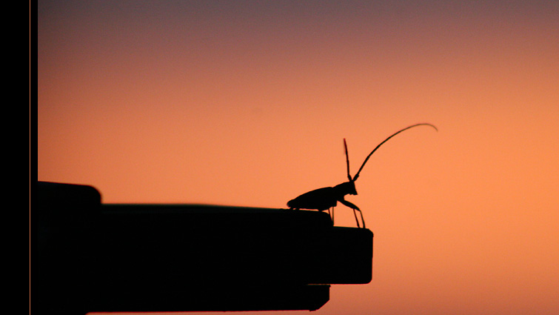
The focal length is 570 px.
In this image, the depth of the beetle is roughly eighteen centimetres.
In camera coordinates, pixel (67, 308) has a depth of fifteen centimetres.
The distance between the lens and pixel (109, 294) is fourteen centimetres.
The distance of pixel (97, 274) from the beetle seen at (339, 190) is about seven centimetres.
The depth of pixel (67, 263) is fourteen centimetres.
